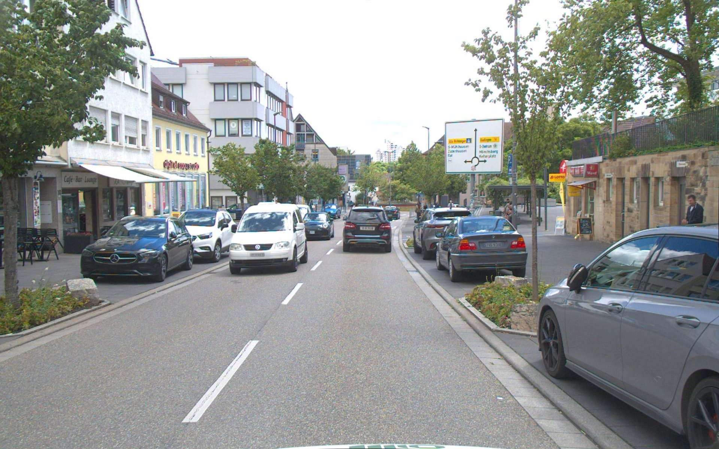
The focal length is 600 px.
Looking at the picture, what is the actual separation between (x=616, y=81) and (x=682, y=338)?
23.3 m

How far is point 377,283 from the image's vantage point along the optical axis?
13.6 m

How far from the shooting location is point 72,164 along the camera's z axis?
71.0 ft

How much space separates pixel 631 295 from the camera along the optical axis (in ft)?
14.9

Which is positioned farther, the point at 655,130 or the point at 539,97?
the point at 655,130

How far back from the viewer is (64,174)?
2206 cm

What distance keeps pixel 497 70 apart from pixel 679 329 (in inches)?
235

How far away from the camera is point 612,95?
2452cm

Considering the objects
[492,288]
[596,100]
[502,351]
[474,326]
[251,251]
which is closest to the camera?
[502,351]

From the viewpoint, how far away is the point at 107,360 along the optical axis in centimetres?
675

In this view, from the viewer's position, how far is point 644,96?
91.1 feet

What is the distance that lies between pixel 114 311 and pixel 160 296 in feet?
5.32

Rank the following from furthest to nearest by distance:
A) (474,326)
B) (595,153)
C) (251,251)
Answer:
(595,153)
(251,251)
(474,326)

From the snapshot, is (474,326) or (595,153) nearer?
(474,326)

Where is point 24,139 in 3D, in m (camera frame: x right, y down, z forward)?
(-5.10, -1.16, 9.04)

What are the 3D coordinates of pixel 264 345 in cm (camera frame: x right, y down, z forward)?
(-122, 142, 727)

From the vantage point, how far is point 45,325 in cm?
881

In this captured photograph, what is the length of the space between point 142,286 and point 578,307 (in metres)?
10.8

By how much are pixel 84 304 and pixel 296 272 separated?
251 inches

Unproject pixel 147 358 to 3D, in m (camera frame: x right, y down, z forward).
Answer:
(-2.42, 1.46, 6.73)

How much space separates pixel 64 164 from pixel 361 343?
17.5 m

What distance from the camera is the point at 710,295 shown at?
369 cm
